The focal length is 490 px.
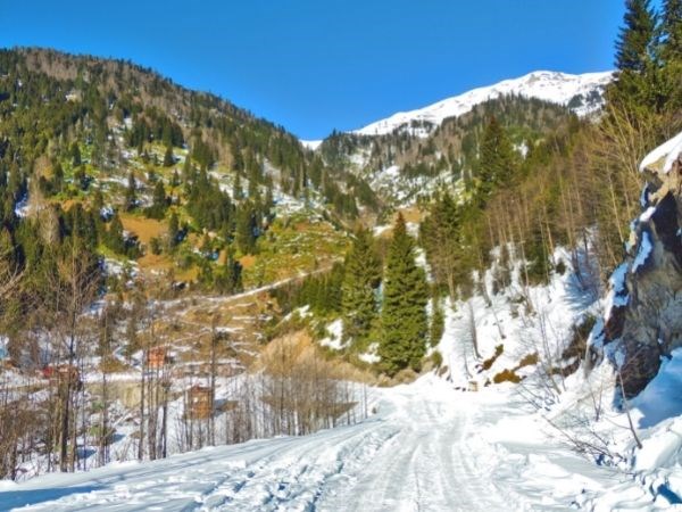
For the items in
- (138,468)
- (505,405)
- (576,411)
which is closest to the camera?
(138,468)

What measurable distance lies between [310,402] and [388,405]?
271 inches

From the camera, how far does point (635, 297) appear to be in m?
14.8

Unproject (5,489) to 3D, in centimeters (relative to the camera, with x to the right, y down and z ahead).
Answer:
(-653, 454, 947)

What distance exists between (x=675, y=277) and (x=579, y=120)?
71680mm

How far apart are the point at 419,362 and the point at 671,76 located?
32.1 meters

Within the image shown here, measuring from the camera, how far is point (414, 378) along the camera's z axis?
48.8m

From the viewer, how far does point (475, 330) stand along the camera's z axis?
42969 millimetres

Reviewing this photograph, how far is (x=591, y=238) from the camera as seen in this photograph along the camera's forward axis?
117 ft

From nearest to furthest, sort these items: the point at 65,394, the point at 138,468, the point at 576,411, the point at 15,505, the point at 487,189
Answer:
the point at 15,505 → the point at 138,468 → the point at 576,411 → the point at 65,394 → the point at 487,189

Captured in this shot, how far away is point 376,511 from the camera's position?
27.7ft

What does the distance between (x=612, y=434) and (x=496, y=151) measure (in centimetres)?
5120

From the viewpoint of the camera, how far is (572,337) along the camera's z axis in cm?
2770

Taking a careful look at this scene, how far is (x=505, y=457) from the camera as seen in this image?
12898mm

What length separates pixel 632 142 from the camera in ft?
78.1

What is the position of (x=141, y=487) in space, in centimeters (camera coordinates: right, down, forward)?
(-391, 453, 953)

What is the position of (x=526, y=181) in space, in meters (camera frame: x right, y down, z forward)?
(21.02, -8.42, 55.06)

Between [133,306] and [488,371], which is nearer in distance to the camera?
[133,306]

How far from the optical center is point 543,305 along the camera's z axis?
38.2 metres

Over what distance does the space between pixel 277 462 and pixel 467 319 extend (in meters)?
39.1

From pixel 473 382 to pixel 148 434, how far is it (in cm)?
2465

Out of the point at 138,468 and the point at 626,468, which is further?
the point at 138,468

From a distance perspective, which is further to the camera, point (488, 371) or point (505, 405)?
point (488, 371)
